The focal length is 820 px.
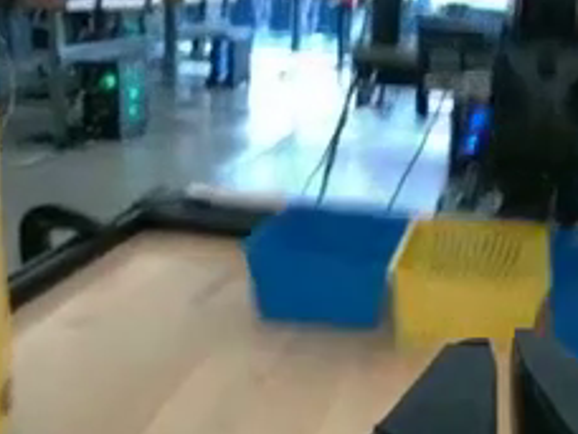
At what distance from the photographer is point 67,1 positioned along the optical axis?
210.21 inches

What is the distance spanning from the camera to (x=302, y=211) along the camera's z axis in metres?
0.729

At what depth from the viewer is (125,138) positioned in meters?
5.246

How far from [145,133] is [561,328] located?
16.247 ft

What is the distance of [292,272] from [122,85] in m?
4.793

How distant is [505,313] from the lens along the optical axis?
1.812ft

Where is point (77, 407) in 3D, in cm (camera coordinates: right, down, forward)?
(-12.1, 11.1, 50.5)

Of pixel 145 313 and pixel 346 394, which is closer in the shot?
pixel 346 394

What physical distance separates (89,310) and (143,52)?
5108 mm

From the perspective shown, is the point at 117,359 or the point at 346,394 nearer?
the point at 346,394

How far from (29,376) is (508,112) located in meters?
0.361

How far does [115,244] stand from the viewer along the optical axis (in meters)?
0.785

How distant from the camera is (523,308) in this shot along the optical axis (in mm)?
547

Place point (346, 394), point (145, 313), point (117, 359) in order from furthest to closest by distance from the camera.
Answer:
1. point (145, 313)
2. point (117, 359)
3. point (346, 394)

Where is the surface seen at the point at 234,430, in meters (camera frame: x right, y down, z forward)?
(-0.029, 0.121, 0.478)

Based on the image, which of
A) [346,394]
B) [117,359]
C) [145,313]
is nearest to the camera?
[346,394]

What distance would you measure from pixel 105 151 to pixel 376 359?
14.966ft

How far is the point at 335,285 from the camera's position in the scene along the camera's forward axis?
1.961ft

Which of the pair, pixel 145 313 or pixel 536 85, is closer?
pixel 536 85

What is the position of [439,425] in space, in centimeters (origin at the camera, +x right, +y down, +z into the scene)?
(1.4, 1.9, 7.6)

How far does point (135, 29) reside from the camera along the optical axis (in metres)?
5.637

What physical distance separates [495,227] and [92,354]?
33.8 centimetres

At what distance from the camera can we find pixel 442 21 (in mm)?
1272
